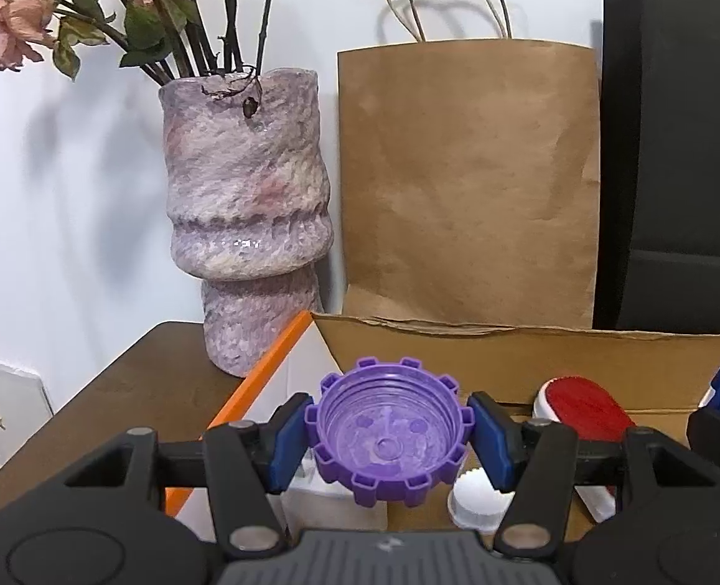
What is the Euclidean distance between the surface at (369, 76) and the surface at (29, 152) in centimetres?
47.5

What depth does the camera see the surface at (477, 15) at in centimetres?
33.1

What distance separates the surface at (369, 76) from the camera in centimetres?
33.6

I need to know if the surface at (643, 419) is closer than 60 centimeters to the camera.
yes

